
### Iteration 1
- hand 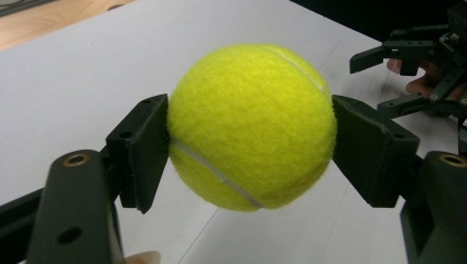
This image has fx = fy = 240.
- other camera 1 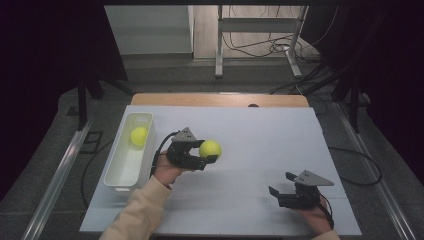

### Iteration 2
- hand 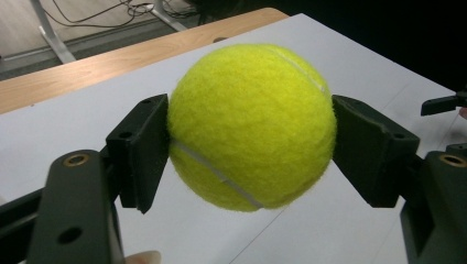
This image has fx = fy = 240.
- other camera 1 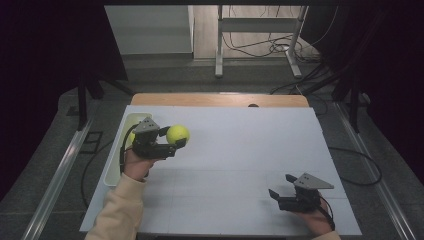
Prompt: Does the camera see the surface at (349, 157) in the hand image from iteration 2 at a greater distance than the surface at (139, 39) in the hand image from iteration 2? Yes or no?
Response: no

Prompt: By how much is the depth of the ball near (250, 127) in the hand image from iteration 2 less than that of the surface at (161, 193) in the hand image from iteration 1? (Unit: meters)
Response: 0.122 metres

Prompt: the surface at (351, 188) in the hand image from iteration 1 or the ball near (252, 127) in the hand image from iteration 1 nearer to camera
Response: the ball near (252, 127) in the hand image from iteration 1

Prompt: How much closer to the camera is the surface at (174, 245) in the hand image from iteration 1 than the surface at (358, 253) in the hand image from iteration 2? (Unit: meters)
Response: 0.056 metres

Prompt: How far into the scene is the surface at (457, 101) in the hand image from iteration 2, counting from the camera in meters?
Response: approx. 0.331 metres

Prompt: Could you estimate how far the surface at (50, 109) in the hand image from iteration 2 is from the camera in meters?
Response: approx. 0.300 metres

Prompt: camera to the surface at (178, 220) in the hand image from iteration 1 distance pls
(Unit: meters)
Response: approx. 0.189 metres

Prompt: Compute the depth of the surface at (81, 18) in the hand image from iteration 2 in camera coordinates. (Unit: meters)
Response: approx. 1.758 metres

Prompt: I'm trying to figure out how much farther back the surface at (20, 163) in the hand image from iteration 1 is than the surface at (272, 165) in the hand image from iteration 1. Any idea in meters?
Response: approx. 0.116 metres

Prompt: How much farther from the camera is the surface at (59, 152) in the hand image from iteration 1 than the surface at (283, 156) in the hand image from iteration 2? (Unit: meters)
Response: 0.128 metres

